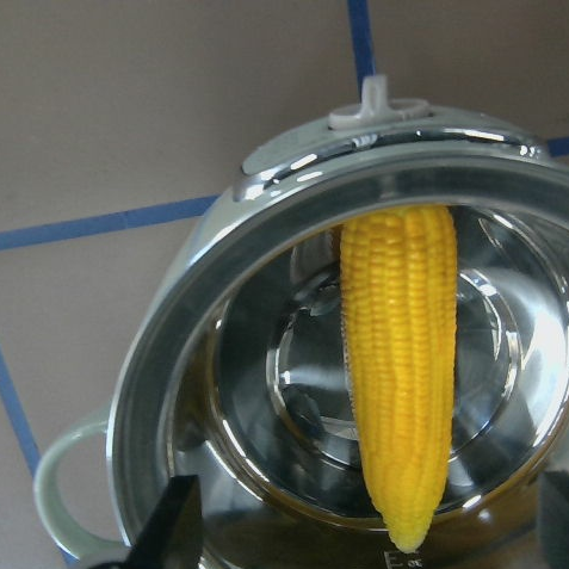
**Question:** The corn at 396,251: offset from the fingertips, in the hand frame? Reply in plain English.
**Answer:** It's 18 millimeters to the right, 66 millimeters up and 67 millimeters forward.

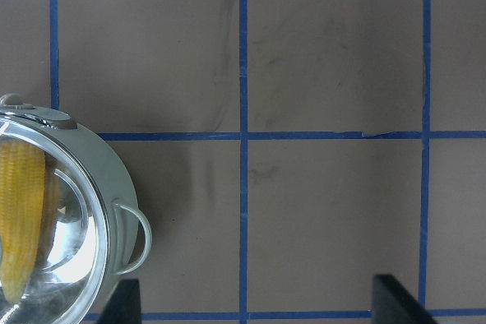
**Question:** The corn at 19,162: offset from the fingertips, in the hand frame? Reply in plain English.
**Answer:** It's 229 millimeters to the left, 17 millimeters up and 242 millimeters forward.

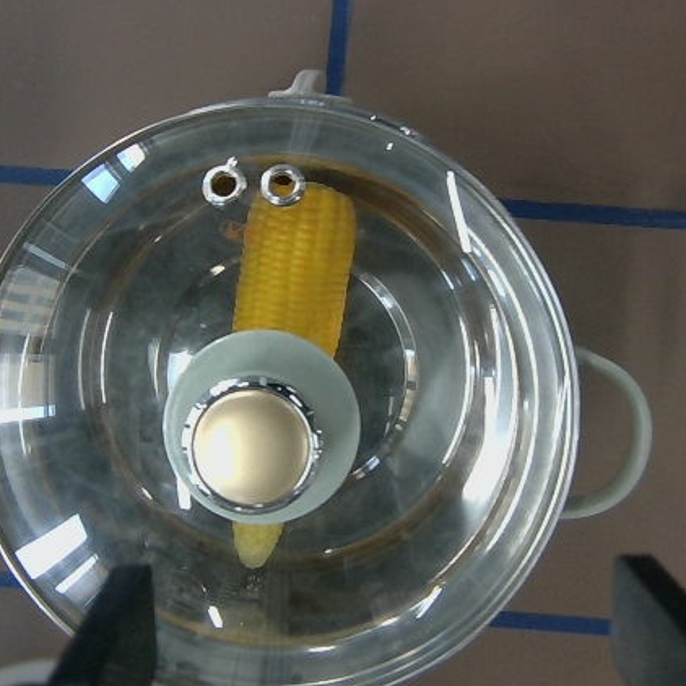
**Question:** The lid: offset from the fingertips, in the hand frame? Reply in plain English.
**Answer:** It's 29 millimeters to the left, 32 millimeters up and 103 millimeters forward.

